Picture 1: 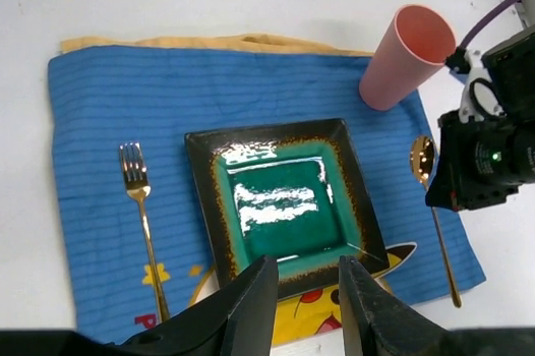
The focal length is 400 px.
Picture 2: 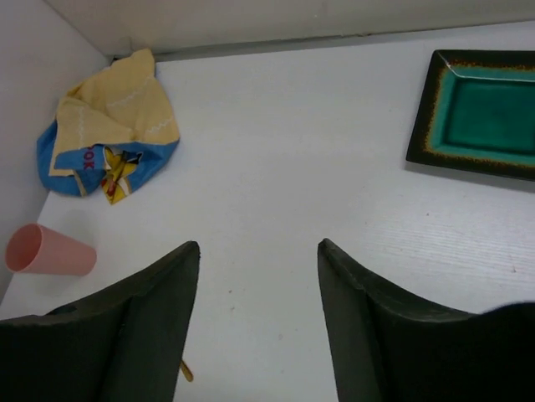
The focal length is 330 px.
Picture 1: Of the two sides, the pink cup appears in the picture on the right.
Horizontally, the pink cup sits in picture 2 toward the left.
